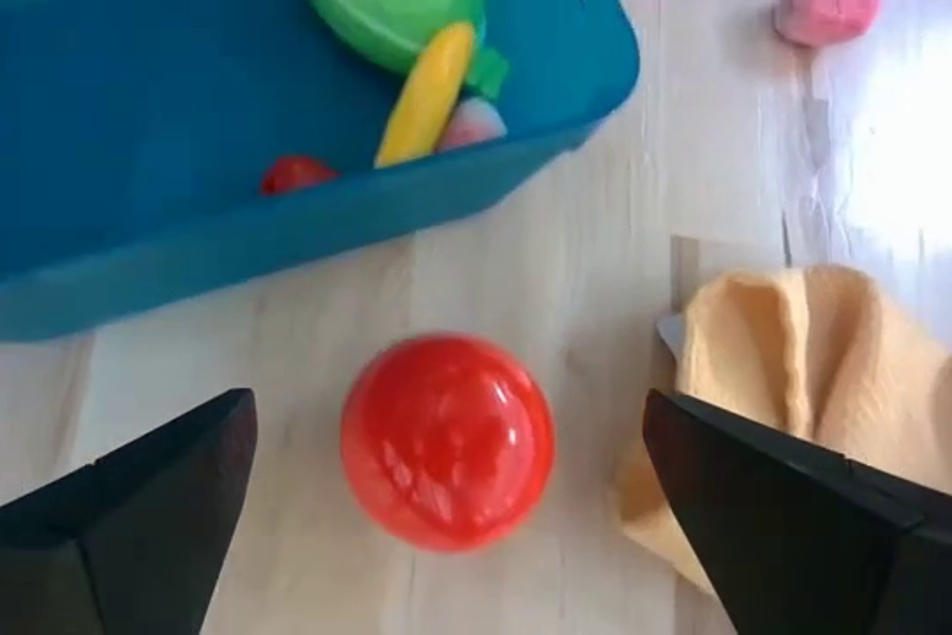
Estimate how much forward motion is left before the fingertips come level with the red ball-shaped fruit. [millimeters] A rough figure will do. Spell it out. nineteen millimetres
Gripper-to-red ball-shaped fruit alignment offset, please. [millimeters] A rough figure will do. Spell it out. two millimetres to the left, nineteen millimetres down
